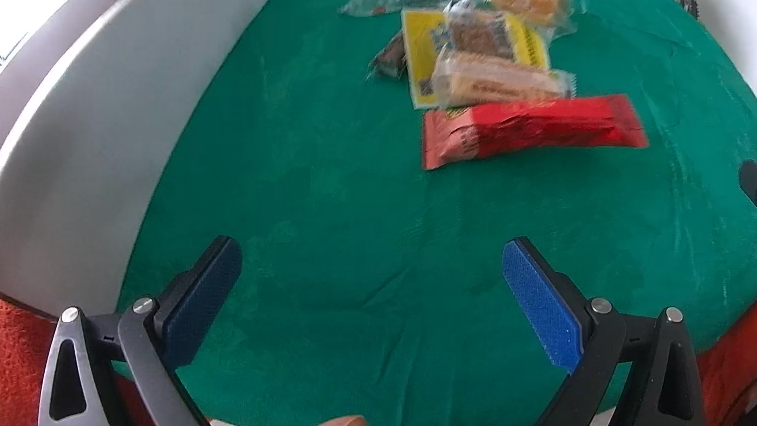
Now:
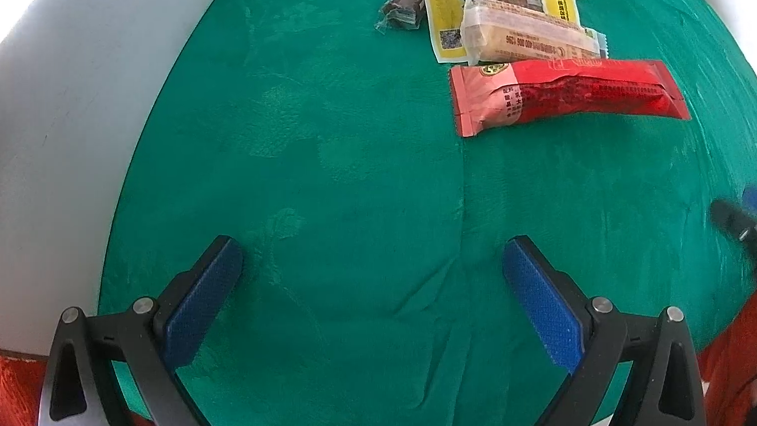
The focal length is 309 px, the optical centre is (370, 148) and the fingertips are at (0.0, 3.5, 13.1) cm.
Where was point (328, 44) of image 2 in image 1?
[326, 91]
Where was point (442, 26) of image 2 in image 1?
[420, 76]
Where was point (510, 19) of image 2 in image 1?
[475, 69]
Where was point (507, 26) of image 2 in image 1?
[472, 75]
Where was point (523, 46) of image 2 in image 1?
[487, 91]
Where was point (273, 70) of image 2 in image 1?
[279, 111]
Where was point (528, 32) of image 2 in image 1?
[492, 79]
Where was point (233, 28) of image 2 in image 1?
[250, 74]
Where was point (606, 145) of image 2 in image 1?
[565, 173]
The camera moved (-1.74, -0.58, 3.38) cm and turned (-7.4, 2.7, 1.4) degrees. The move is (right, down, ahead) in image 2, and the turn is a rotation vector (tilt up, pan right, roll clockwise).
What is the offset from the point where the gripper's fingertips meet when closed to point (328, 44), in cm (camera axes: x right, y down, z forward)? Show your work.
In image 1: (326, 91)
Lens distortion: small
Corrected for the turn = (326, 91) rotated by (7.4, -2.7, -1.4) degrees = (307, 49)
Shift in x = 307 − 328 = -21 px
Pixels from centre = 307 − 370 = -63 px
Depth = (focal length × move right − pixels from centre × move ahead) / shift = (309 × (-1.74) − (-63) × 3.38) / (-21) = (-537.66 − (-212.94)) / (-21) = -324.72 / (-21) = 15.5 cm
Right of the camera ≈ -2.2 cm
Down from the camera ≈ -5.5 cm
Offset = (right, down, depth) − fingertips = (-2.2, -5.5, 15.5) − (0.0, 3.5, 13.1) = (-2.2, -9.0, 2.4) cm
If I closed now, would that point be between the fingertips? no
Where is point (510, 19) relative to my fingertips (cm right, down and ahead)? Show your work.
In image 1: (475, 69)
Lens distortion: too large to triangulate
Estimated depth ≈ 13.9 cm
Right of the camera ≈ 7.3 cm
Down from the camera ≈ -6.7 cm
Offset = (right, down, depth) − fingertips = (7.3, -6.7, 13.9) − (0.0, 3.5, 13.1) = (7.3, -10.2, 0.8) cm
If I closed now, would that point be between the fingertips? no
